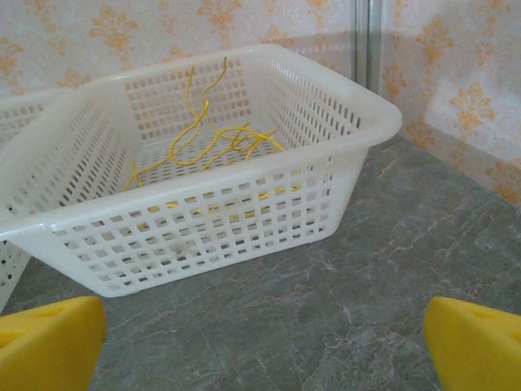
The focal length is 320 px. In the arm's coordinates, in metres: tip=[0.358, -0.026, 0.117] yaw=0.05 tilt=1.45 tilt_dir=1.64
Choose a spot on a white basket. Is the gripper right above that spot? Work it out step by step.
White basket: at (120, 246)
Where the gripper would land: below the image
Offset right in the image: about -0.096 m
Offset up in the image: about 0.085 m
Image right, in the arm's axes = (cos(yaw), sin(yaw)) = (cos(0.05), sin(0.05)) = (0.999, 0.050)
Image up, in the arm's axes = (-sin(yaw), cos(yaw)) = (-0.050, 0.999)
Move = offset right * image right + offset up * image up = -0.096 * (0.999, 0.050) + 0.085 * (-0.050, 0.999) = (-0.100, 0.080) m
Target = tip + move = (0.358, -0.026) + (-0.100, 0.080) = (0.258, 0.054) m
Distance to move = sqrt((-0.100)^2 + 0.080^2) = 0.128 m
Lined up (within 0.02 m)? 0.128 >= 0.02, so no
